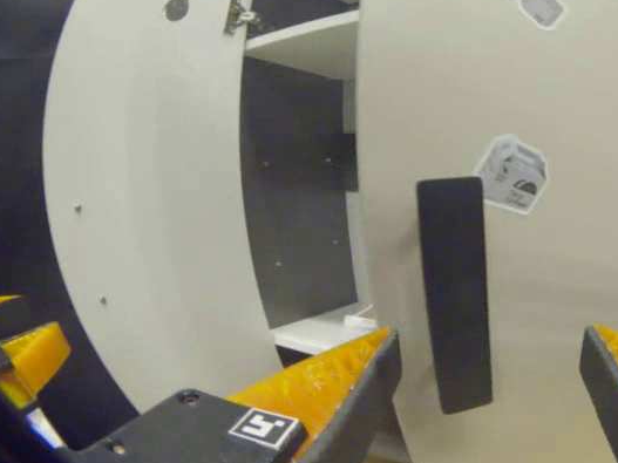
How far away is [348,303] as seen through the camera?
70.9cm

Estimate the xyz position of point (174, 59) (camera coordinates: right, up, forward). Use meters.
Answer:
(-0.172, 0.195, 0.362)

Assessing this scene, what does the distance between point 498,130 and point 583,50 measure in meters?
0.098

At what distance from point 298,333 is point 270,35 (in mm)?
445

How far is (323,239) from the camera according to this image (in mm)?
643

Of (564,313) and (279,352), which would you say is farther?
(279,352)

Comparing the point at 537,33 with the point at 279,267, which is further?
the point at 279,267

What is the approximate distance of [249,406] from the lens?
106 millimetres

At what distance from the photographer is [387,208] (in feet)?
0.808

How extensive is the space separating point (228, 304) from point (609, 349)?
0.425 meters

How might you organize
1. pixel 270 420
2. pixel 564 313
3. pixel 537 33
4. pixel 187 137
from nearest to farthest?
1. pixel 270 420
2. pixel 537 33
3. pixel 564 313
4. pixel 187 137

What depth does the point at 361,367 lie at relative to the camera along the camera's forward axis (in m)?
0.129

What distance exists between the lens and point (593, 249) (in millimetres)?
216

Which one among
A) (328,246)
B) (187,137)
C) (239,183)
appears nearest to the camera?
(187,137)

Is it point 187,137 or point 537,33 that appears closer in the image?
point 537,33

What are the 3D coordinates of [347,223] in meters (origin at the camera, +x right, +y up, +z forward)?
(0.073, 0.017, 0.709)

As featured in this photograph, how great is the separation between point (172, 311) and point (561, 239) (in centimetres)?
38.8

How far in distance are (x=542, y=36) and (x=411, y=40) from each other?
9.6 cm

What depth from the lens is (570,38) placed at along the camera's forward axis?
0.185 metres

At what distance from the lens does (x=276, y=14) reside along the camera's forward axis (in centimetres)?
46.8

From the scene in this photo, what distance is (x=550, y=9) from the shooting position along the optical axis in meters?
0.184

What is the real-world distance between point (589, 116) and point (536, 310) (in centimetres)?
17.1

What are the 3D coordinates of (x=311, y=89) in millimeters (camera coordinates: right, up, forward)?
(-11, 253, 579)
